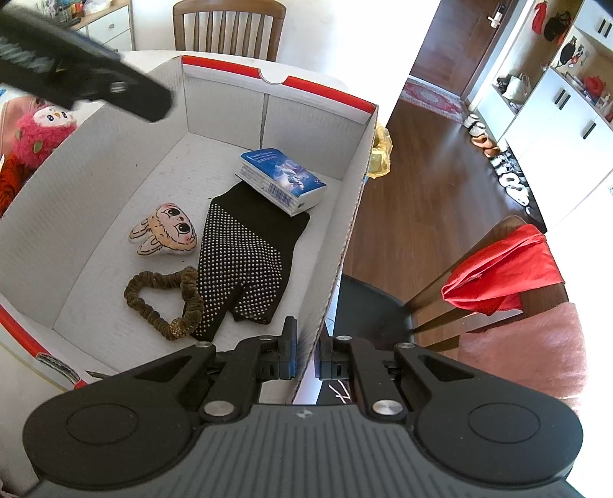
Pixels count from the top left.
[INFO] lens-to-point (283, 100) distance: 24 centimeters.
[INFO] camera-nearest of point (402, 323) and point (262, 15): Point (402, 323).
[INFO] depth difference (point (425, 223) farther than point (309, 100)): 107 centimeters.
